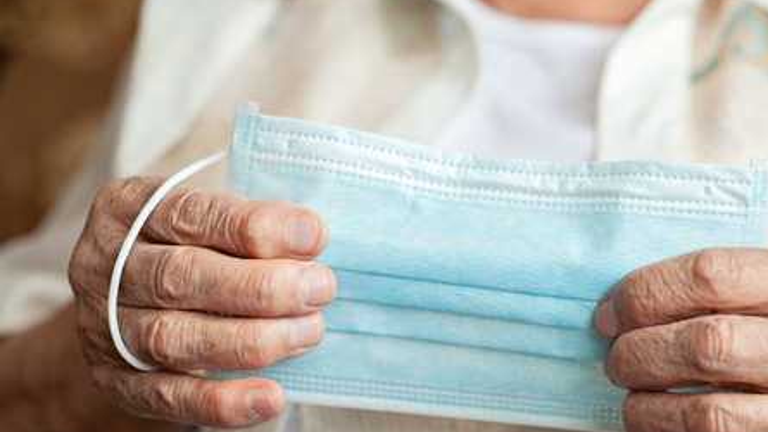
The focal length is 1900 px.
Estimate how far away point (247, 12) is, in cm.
79.2
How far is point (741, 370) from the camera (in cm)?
57.6
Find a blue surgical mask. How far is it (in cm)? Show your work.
Location: (478, 268)
Edge pixels: (235, 185), (758, 242)
Size in pixels = √((758 - 235)² + (242 - 185)²) = 526 px
True size ≈ 17.0 cm
Depth = focal length × true size / size in pixels = 1900 × 17.0 / 526 = 61.4 cm
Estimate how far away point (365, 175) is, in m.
0.62
